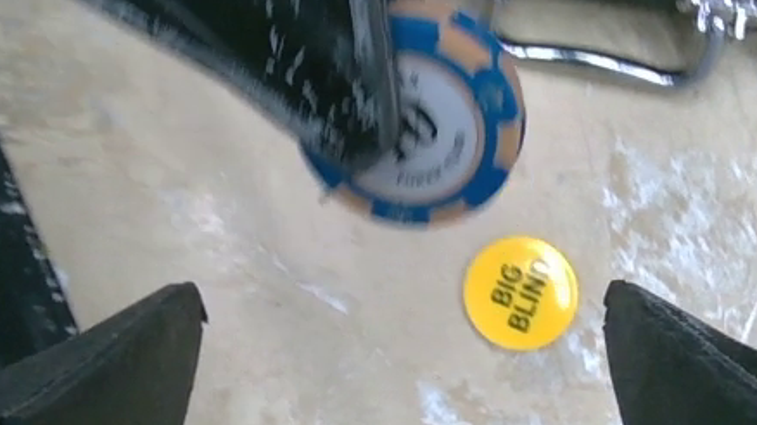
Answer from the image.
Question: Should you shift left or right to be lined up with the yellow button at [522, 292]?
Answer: Right for the yellow button at [522, 292].

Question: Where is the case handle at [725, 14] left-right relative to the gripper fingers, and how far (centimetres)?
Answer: Around 13.2 cm to the right.

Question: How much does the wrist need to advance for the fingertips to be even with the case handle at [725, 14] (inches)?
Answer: I'd say 7.2 in.

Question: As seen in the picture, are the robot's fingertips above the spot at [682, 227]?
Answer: No.

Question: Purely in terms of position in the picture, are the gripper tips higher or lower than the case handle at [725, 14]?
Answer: In the picture, the gripper tips appear lower than the case handle at [725, 14].

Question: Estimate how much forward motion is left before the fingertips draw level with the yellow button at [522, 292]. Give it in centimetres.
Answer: Approximately 11.7 cm.

